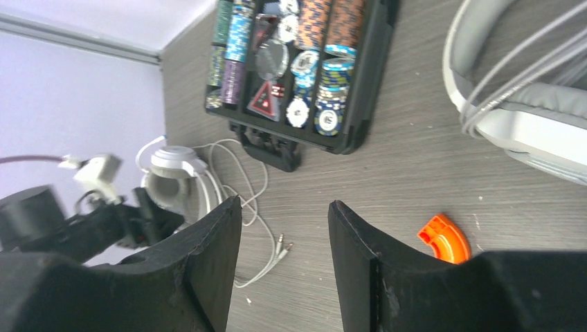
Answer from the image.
Is the black case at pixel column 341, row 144 positioned to the left or right of the gripper in this frame?
Right, that's it.
31 centimeters forward along the gripper axis — would that still leave it short of the black case?
No
